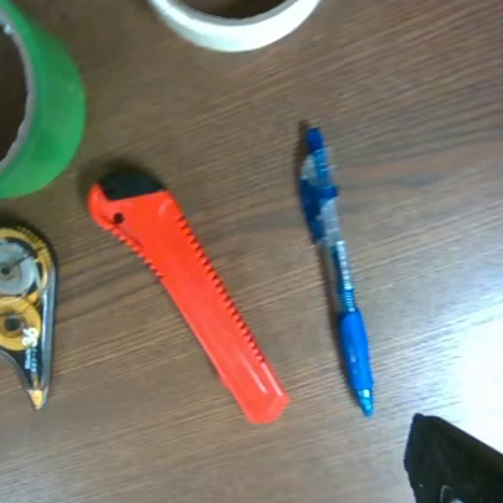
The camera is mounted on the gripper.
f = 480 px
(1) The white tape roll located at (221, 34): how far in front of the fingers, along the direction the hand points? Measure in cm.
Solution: 15.2 cm.
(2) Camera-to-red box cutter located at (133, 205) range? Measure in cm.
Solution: 22.2 cm.
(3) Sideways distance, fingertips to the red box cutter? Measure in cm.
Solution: Left 3.1 cm.
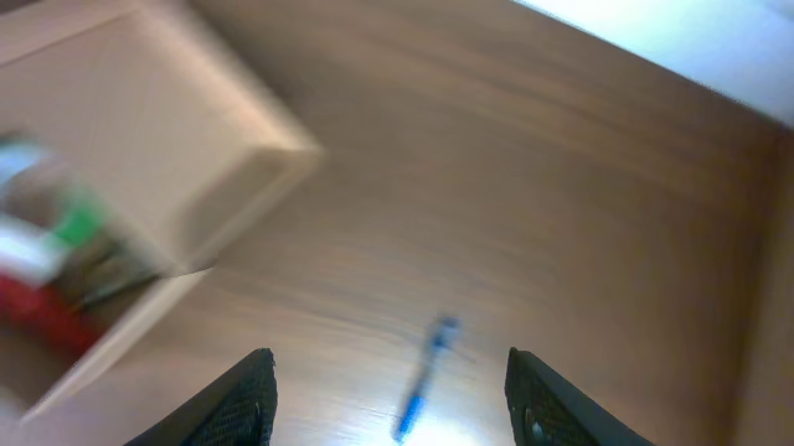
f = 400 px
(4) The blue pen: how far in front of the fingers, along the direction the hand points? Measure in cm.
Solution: 28.2 cm.
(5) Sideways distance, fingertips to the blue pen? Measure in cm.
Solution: Right 5.8 cm.
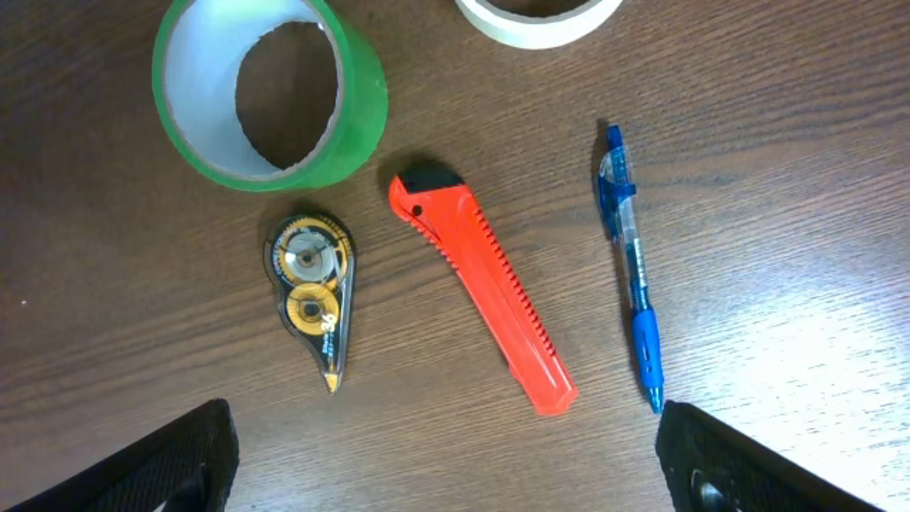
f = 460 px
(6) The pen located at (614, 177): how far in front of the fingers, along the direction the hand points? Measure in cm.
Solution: 13.9 cm.
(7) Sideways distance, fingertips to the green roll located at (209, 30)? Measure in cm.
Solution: Left 10.8 cm.
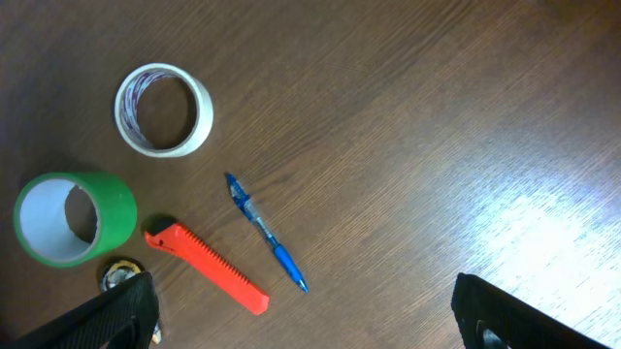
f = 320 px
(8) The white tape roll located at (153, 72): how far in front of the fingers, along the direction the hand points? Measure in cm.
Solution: 25.0 cm.
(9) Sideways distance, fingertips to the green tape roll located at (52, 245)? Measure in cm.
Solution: Left 25.3 cm.
